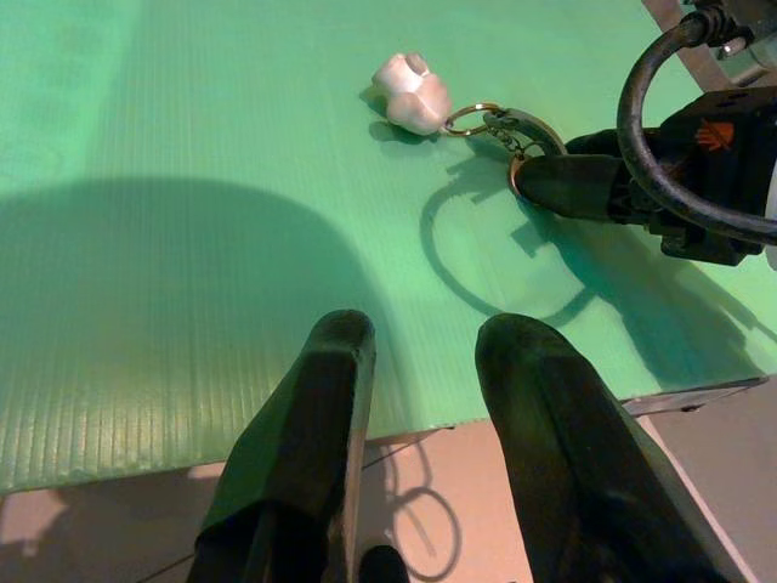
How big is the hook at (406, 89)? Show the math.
Actual span ~ 3.6 cm
Edges: (384, 64), (441, 130)
Span in the image = sqrt((441 - 384)**2 + (130 - 64)**2) = 87 px
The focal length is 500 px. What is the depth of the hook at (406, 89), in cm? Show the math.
Depth = focal length * actual span / span in the image = 500 * 3.6 / 87 = 20.7 cm
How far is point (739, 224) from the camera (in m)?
0.121
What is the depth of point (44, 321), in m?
0.138
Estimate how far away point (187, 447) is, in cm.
13.6
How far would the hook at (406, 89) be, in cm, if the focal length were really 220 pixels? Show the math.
Depth = focal length * actual span / span in the image = 220 * 3.6 / 87 = 9.1 cm
